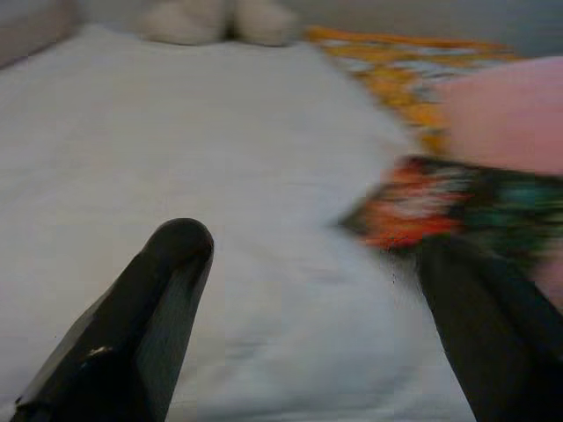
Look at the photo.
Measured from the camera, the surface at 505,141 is thirty-seven centimetres away.
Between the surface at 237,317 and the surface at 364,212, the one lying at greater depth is the surface at 364,212.
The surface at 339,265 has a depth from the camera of thirty-four centimetres.
